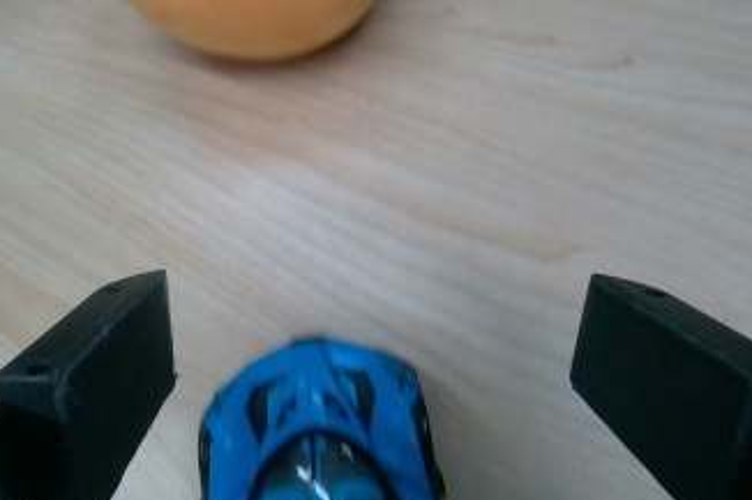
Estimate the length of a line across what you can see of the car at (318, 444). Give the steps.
Physical size ≈ 6.6 cm
Edges: (199, 444), (432, 444)
Apparent size = 432 - 199 = 233 px
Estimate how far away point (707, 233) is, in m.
0.177
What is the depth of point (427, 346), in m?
0.172
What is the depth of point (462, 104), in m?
0.217
